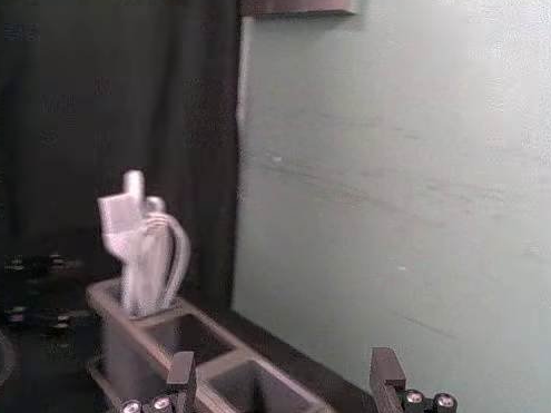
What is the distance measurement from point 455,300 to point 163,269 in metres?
0.57

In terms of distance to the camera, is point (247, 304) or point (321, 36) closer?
point (321, 36)

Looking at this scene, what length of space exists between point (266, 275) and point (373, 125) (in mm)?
449

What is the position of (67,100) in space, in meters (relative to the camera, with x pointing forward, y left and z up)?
(0.824, 0.403, 0.205)

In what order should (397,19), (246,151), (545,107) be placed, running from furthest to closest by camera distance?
1. (246,151)
2. (397,19)
3. (545,107)

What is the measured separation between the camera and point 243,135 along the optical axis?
1030 mm

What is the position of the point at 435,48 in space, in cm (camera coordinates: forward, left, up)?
(71.4, -25.8, 25.5)

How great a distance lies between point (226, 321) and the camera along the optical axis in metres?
0.66

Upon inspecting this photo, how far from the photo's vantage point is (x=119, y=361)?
0.37 metres

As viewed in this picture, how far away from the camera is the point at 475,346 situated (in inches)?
29.64

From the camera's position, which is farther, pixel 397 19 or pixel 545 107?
pixel 397 19

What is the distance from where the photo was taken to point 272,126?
971mm

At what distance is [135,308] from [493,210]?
568 millimetres

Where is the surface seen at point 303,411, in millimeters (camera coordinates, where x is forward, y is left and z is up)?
(279, -17, -130)

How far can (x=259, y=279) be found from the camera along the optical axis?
1076 mm

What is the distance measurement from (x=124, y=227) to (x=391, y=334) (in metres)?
0.65

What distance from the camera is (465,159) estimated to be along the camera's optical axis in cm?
71.4

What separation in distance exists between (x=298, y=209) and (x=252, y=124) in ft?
0.75

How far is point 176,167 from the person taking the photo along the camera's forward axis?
0.99 m

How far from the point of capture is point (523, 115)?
65.0 cm

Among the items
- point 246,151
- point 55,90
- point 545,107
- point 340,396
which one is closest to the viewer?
point 340,396

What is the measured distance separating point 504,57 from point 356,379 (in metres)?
0.66

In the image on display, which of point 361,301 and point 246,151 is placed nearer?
point 361,301
